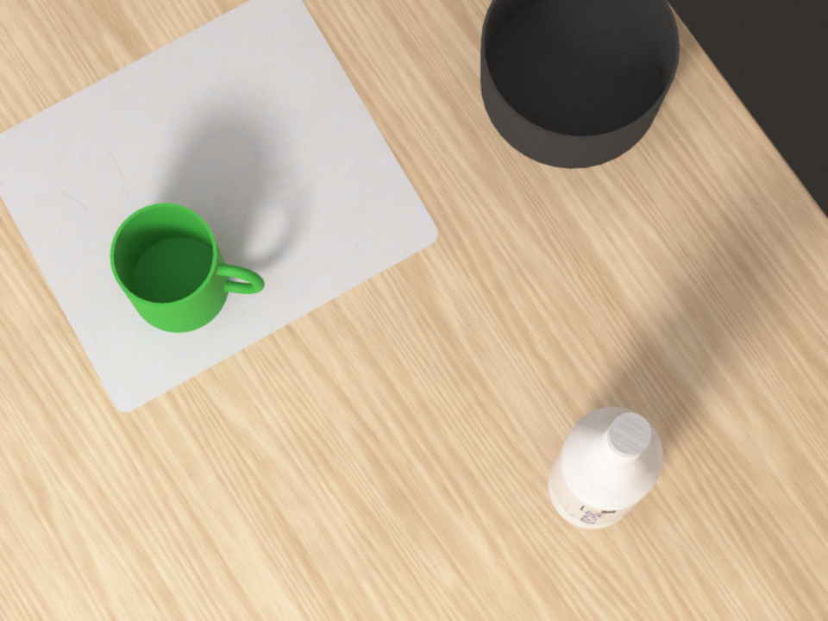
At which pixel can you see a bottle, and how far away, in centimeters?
(605,467), 141.0 centimeters

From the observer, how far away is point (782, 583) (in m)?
1.620

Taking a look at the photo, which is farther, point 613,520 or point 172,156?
point 172,156

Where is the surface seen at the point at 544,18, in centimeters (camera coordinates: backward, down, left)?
(-172.4, -26.5, -11.9)

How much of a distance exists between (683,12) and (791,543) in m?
1.143

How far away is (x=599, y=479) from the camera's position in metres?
1.425

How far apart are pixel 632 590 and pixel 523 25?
515 mm

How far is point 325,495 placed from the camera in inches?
64.44

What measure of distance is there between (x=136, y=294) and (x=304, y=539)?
0.857ft

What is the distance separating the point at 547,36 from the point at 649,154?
142 millimetres

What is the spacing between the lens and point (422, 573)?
1622mm

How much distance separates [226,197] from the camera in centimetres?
169.2

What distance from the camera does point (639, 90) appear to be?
170.9 centimetres

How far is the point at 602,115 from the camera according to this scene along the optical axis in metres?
1.704

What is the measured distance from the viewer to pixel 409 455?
5.393ft

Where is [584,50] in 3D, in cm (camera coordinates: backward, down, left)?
(-171.7, -23.5, -15.4)

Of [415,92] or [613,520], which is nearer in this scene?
[613,520]

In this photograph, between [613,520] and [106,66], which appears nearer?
[613,520]
